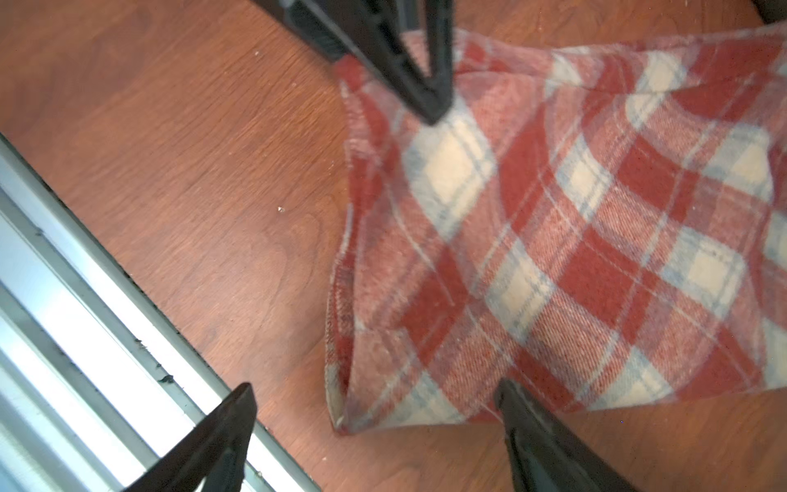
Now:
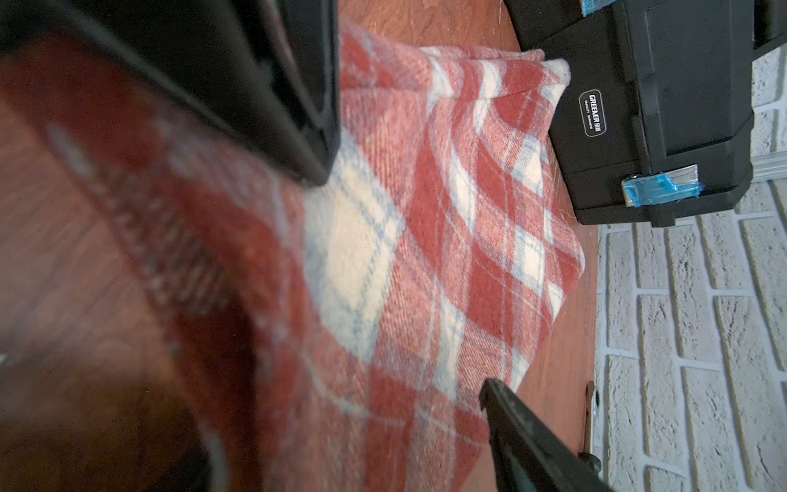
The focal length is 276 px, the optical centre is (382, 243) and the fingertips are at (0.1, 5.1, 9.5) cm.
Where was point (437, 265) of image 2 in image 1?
[516, 219]
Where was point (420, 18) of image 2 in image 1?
[552, 22]
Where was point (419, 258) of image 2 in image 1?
[496, 200]
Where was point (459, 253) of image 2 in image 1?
[557, 228]
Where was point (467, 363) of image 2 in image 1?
[550, 323]
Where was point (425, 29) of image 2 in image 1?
[558, 30]
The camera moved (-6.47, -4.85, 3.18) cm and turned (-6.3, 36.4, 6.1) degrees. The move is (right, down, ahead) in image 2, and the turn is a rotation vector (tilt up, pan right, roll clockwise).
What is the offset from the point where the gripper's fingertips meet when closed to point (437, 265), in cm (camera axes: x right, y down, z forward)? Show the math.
In image 1: (516, 219)
Lens distortion: small
Corrected for the turn = (516, 219) rotated by (6.3, -36.4, -6.1) degrees = (327, 186)
Parallax in x = 327 - 437 = -110 px
Pixels from centre = 327 - 382 = -55 px
Depth = (focal length * move right - pixels from centre * move ahead) / parallax = (276 * (-6.47) - (-55) * 3.18) / (-110) = (-1785.72 - (-174.9)) / (-110) = -1610.82 / (-110) = 14.6 cm
Right of the camera = (x - centre x) * depth / focal length = (437 - 382) * 14.6 / 276 = 2.9 cm
Down from the camera = (y - centre y) * depth / focal length = (265 - 243) * 14.6 / 276 = 1.2 cm
Offset = (right, down, depth) - fingertips = (2.9, 1.2, 14.6) - (0.1, 5.1, 9.5) = (2.8, -3.9, 5.1) cm
Between the fingers? no
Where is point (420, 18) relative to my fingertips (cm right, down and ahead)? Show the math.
In image 1: (552, 22)
Lens distortion: small
Corrected for the turn = (552, 22) rotated by (6.3, -36.4, -6.1) degrees = (341, -4)
Parallax in x = 341 - 420 = -79 px
Pixels from centre = 341 - 382 = -41 px
Depth = (focal length * move right - pixels from centre * move ahead) / parallax = (276 * (-6.47) - (-41) * 3.18) / (-79) = (-1785.72 - (-130.38)) / (-79) = -1655.34 / (-79) = 21.0 cm
Right of the camera ~ 2.9 cm
Down from the camera ~ -16.0 cm
Offset = (right, down, depth) - fingertips = (2.9, -16.0, 21.0) - (0.1, 5.1, 9.5) = (2.8, -21.1, 11.5) cm
Between the fingers? no
